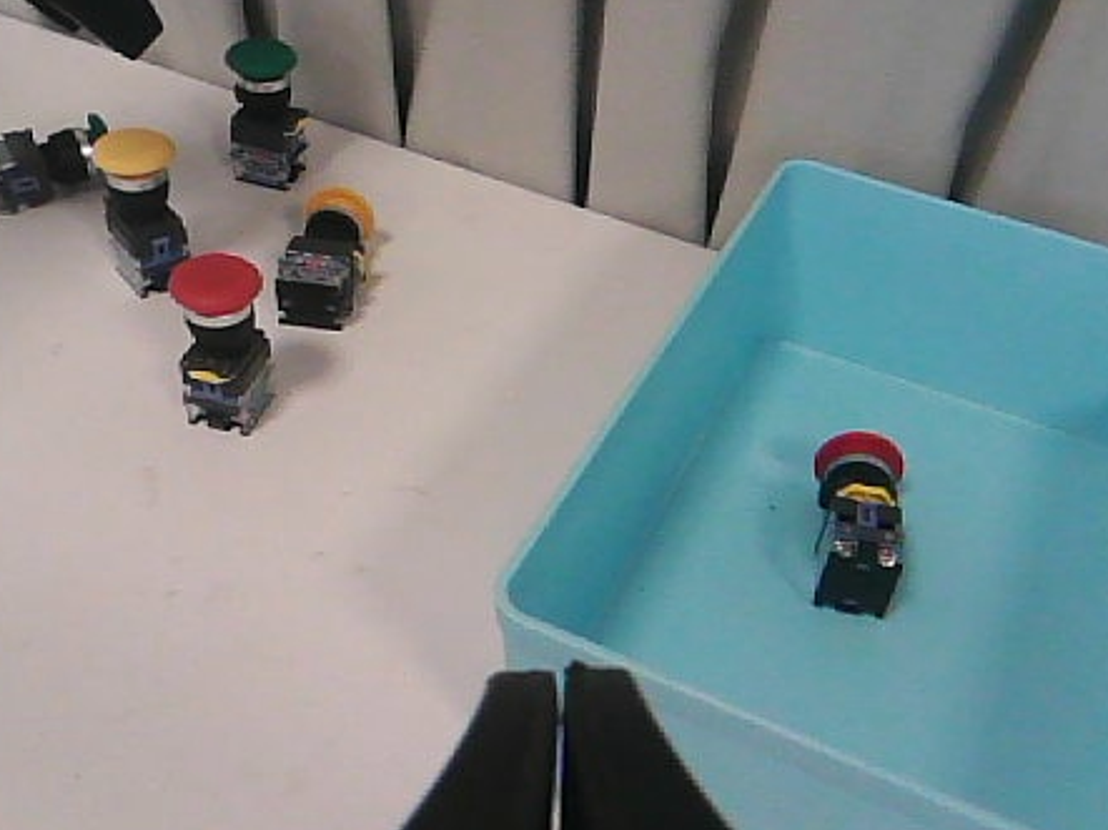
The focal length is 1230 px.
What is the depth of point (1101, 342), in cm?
56.7
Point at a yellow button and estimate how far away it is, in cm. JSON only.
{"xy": [131, 151], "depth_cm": 58.2}
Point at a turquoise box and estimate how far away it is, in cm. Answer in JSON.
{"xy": [1029, 781], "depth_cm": 46.1}
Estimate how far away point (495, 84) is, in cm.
69.0
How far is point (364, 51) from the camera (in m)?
0.718
